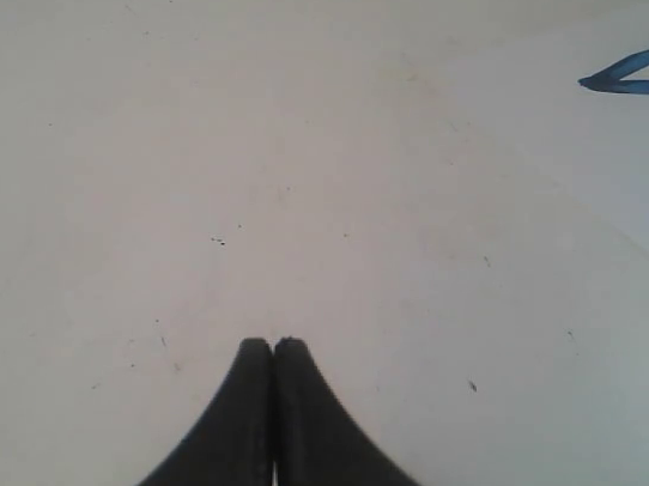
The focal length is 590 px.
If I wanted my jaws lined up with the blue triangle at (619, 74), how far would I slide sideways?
Right 26 cm
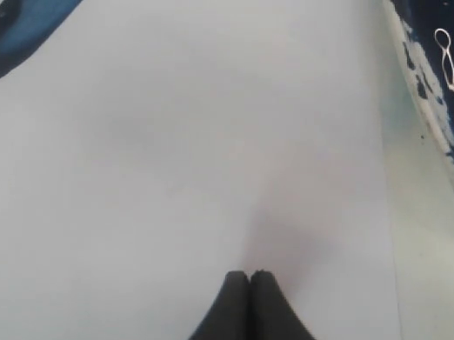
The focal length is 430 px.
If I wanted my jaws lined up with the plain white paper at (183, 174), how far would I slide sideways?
Left 2 cm
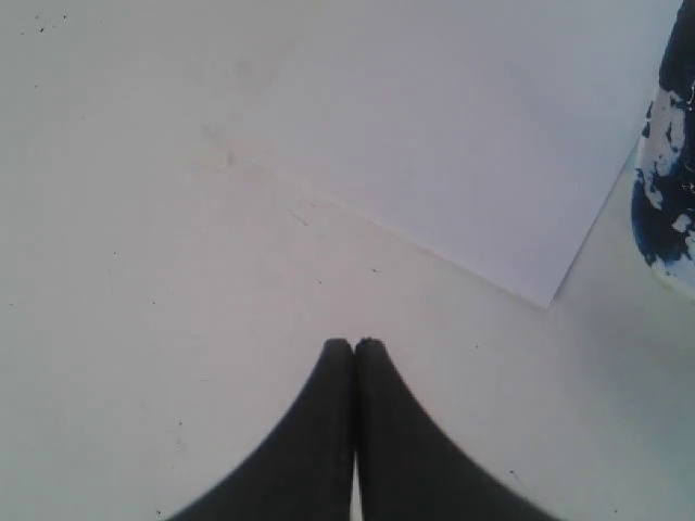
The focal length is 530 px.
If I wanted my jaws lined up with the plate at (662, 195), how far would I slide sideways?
Right 15 cm
